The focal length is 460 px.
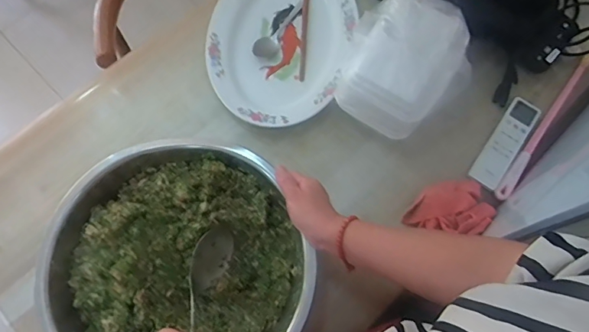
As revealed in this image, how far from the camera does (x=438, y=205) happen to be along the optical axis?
70.8 cm

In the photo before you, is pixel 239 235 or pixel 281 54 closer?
pixel 239 235

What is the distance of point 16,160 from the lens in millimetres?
721

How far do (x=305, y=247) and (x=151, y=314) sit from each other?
0.220m

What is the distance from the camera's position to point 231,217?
66.1 cm

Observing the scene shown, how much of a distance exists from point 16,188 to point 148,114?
235 mm

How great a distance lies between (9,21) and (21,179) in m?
1.549

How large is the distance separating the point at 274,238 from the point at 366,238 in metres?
0.192

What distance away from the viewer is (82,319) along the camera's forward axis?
61.4 cm

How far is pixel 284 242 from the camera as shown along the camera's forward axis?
673mm

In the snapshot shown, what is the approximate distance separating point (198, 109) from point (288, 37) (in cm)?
21.0

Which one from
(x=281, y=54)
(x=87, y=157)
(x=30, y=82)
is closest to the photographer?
(x=87, y=157)

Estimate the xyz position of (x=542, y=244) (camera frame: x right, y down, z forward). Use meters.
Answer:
(0.193, 0.061, 0.357)

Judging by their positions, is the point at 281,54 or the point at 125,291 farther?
the point at 281,54

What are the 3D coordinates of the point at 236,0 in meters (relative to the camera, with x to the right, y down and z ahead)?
(-0.102, -0.293, 0.813)

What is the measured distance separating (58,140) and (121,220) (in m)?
0.210

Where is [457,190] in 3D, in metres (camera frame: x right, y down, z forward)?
(0.252, 0.037, 0.713)

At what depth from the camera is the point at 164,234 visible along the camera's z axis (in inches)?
24.98

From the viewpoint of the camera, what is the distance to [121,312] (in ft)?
1.939

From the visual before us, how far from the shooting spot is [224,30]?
80.5 cm

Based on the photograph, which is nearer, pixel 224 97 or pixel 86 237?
pixel 86 237

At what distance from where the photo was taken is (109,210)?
0.637 m

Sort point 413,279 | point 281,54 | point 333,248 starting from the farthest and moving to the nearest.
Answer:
point 281,54, point 333,248, point 413,279
